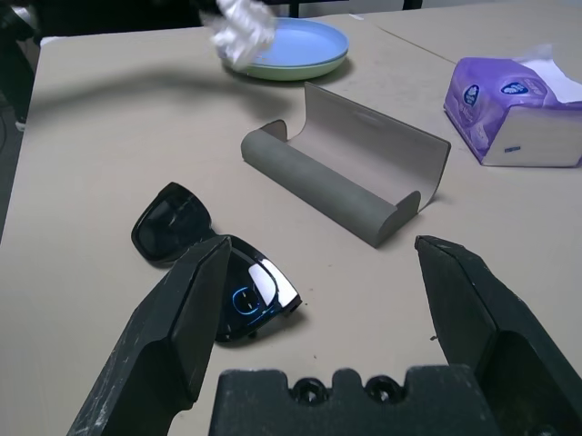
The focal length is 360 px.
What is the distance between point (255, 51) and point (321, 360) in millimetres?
288

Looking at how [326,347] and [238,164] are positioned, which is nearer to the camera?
[326,347]

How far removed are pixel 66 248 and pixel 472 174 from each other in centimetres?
33.3

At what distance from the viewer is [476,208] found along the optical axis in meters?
0.289

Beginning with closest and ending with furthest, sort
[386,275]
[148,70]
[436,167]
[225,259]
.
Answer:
[225,259], [386,275], [436,167], [148,70]

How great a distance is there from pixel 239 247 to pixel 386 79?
38.0 cm

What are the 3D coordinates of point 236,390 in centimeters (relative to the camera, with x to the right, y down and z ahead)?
(-0.9, 3.0, 6.1)

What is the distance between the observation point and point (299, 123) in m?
0.387

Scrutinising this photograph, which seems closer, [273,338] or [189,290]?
[189,290]

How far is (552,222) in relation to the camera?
0.912 ft

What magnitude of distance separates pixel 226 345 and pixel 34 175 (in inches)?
9.07

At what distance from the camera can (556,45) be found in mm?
645

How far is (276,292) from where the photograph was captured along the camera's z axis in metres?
0.201

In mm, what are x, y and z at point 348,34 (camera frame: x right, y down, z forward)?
(112, -330, 649)

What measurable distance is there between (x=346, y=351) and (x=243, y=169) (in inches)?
7.19

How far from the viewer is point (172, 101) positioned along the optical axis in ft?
1.362

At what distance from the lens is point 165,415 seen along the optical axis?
0.081 meters

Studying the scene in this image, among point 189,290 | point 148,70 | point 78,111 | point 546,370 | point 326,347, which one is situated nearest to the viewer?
point 546,370

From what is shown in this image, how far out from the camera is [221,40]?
352mm

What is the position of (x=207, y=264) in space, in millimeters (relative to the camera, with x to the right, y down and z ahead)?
(-23, 14, 104)

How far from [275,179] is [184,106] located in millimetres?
173

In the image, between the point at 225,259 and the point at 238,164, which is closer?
the point at 225,259

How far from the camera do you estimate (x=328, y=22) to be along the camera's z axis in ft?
2.326
